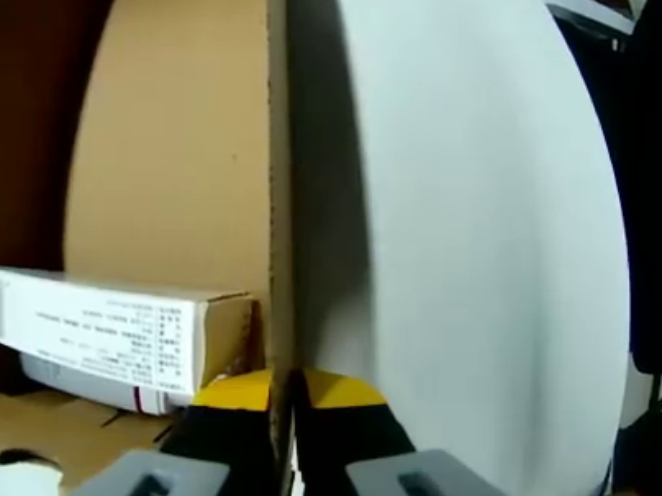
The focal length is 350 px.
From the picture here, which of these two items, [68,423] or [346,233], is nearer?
[68,423]

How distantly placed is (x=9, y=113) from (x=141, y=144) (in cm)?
8.2

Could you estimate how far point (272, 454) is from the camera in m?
0.067

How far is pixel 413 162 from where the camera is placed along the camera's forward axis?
16.2cm

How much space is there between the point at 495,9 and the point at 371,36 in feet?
0.334

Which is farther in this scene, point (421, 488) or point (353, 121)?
point (353, 121)

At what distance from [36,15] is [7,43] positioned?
32mm

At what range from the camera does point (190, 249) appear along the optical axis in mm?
149

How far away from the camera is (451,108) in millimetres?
165

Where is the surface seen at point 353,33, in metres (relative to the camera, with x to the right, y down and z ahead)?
(0.017, -0.120, 0.169)

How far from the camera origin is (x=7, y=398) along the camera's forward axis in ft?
0.291

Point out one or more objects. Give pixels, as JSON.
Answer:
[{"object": "open shoe box", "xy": [274, 153]}]

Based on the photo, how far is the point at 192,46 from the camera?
160 mm

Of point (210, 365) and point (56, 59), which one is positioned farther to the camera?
point (56, 59)

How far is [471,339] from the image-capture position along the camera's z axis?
0.155 metres

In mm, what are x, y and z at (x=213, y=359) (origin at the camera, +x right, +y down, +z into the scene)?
(-33, 33, 93)

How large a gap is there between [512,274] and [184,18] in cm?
23.3

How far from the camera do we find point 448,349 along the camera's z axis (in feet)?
0.506
